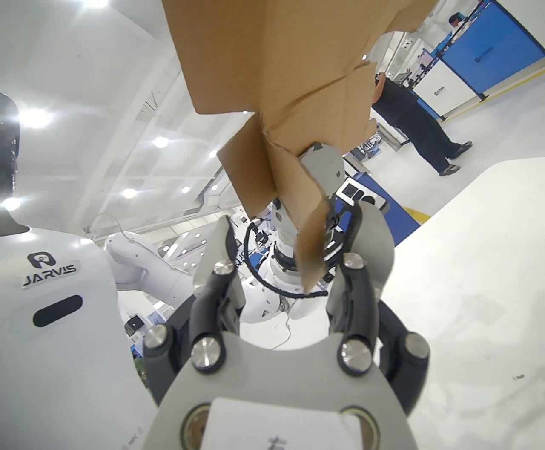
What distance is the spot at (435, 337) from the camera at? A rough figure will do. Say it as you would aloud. Thirty-three centimetres.
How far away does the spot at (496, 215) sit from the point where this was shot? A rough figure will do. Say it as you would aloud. Forty-two centimetres.
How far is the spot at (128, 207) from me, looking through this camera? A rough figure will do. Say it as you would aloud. Four hundred fifty-five centimetres.
